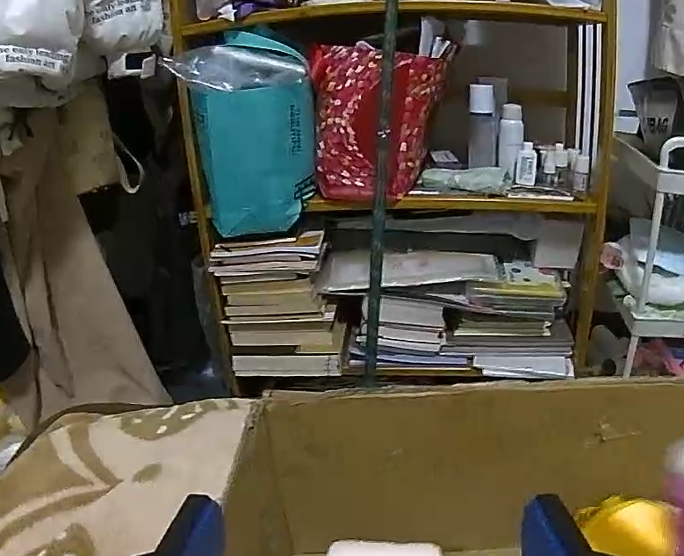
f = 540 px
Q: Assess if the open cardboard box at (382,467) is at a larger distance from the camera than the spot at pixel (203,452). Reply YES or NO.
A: NO
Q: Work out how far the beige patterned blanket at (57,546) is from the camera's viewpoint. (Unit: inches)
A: 10.9 inches
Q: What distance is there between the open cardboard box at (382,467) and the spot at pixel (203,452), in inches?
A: 6.8 inches
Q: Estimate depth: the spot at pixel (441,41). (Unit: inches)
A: 31.2 inches
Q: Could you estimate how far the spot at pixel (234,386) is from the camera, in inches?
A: 41.2 inches
